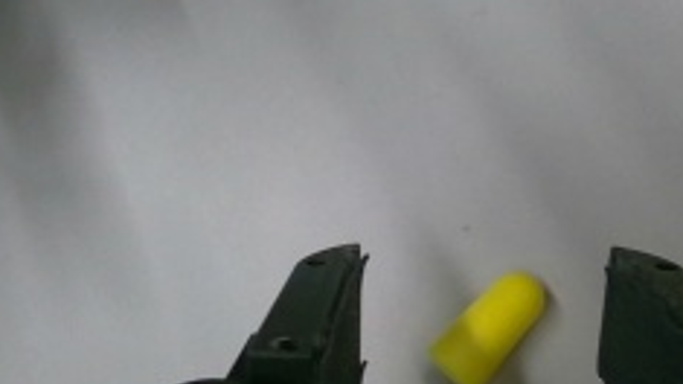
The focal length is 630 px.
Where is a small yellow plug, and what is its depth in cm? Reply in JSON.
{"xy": [489, 333], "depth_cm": 12.1}
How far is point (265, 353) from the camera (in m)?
0.07
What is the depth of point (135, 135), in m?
0.16
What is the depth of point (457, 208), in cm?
14.0
